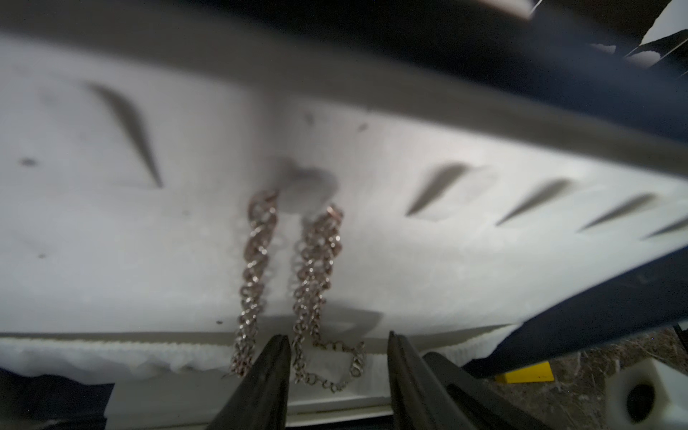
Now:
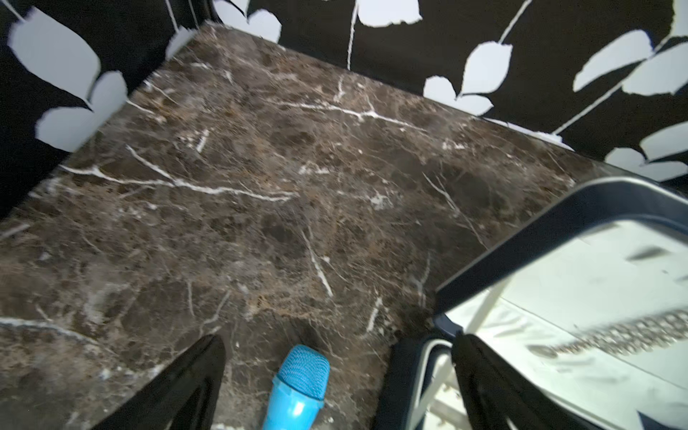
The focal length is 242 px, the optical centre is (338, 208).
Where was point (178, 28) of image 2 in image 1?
out of view
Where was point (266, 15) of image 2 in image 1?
out of view
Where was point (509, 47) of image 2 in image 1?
out of view
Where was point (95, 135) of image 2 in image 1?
out of view
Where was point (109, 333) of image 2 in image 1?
out of view
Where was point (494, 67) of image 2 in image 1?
out of view
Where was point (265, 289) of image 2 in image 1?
out of view
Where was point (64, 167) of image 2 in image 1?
out of view
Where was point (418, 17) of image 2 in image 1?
out of view
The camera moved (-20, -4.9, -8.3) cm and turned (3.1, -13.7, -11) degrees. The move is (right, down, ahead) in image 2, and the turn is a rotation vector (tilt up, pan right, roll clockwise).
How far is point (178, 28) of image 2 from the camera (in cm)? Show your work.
Match in image 1: out of view, so can't triangulate
Depth by eye ≈ 43.7 cm
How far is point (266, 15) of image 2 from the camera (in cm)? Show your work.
Match in image 1: out of view, so can't triangulate
Depth by eye ≈ 45.6 cm
